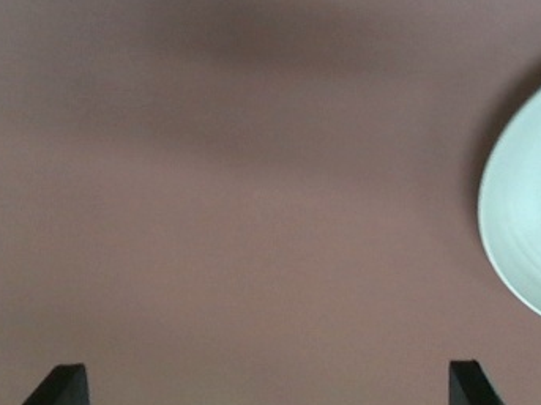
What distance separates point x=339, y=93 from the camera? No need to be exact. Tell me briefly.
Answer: Point x=339, y=93 lies at roughly 39 cm from the camera.
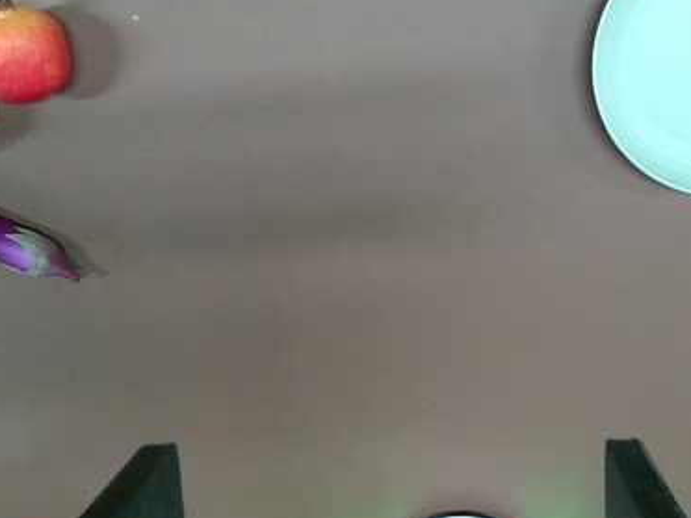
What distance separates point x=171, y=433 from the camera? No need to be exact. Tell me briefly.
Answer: Point x=171, y=433 lies at roughly 78 cm from the camera.
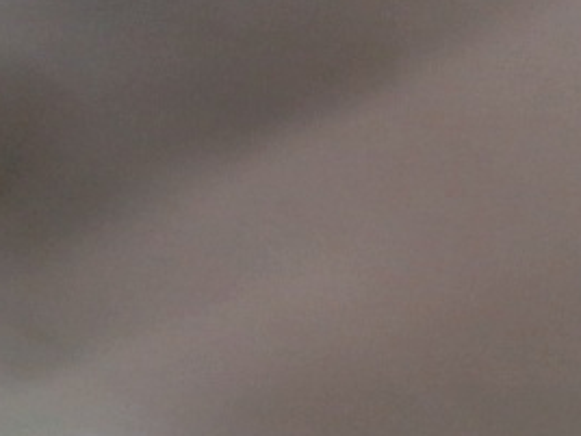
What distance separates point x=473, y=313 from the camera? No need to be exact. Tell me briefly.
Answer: Point x=473, y=313 lies at roughly 44 cm from the camera.
